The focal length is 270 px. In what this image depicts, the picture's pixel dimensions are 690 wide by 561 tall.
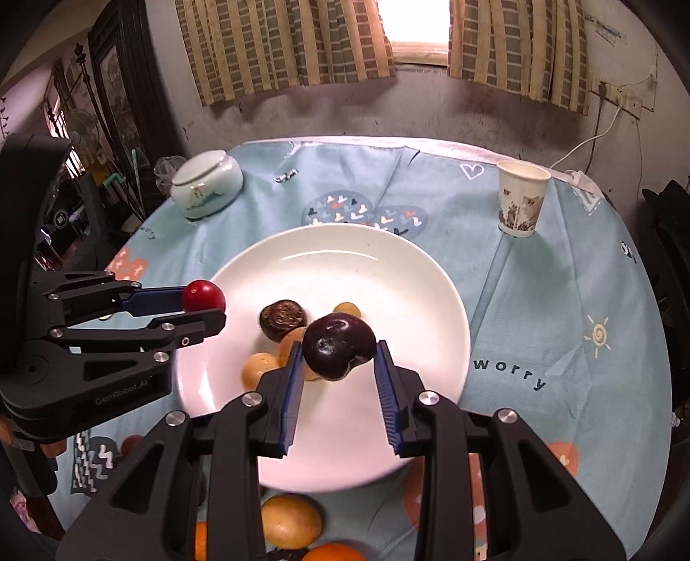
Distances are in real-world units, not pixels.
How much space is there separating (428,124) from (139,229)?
946mm

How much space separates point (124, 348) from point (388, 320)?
20.1cm

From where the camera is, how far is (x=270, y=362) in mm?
187

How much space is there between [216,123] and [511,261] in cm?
142.4

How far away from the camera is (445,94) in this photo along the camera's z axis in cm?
68.9

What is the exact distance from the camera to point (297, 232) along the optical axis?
0.948 ft

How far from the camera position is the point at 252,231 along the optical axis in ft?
1.156

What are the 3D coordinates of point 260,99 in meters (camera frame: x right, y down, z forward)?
(-0.357, -0.803, 0.930)

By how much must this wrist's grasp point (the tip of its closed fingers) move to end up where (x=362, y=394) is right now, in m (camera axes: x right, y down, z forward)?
(0.015, 0.052, 0.065)

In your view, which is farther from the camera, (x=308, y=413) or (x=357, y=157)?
(x=357, y=157)

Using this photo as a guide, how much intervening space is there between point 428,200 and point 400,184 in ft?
0.184

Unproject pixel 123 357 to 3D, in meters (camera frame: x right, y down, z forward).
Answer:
(-0.087, 0.030, 0.076)

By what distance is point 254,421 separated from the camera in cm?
6.9

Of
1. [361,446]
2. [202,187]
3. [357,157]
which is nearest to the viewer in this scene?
[361,446]

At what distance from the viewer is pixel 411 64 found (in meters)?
0.646

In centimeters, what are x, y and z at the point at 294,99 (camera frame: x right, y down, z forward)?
(-19.3, -74.8, 89.5)

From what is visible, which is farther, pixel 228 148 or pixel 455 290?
pixel 228 148

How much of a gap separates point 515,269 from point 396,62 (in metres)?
0.837

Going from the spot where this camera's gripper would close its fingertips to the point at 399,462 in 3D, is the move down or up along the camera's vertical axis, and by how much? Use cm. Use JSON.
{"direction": "down", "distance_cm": 7.5}

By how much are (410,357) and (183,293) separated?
0.178 m

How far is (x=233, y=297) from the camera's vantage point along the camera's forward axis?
0.871 feet

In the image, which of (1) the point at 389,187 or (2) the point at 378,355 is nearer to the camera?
(2) the point at 378,355

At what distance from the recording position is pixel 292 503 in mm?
132

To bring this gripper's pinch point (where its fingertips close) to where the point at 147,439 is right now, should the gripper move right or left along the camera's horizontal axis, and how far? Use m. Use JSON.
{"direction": "left", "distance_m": 0.054}

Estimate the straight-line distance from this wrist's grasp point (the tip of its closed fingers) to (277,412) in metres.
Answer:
0.061

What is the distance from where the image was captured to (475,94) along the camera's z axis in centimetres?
64.1

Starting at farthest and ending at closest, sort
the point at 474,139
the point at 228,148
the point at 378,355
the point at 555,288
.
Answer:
1. the point at 228,148
2. the point at 474,139
3. the point at 555,288
4. the point at 378,355
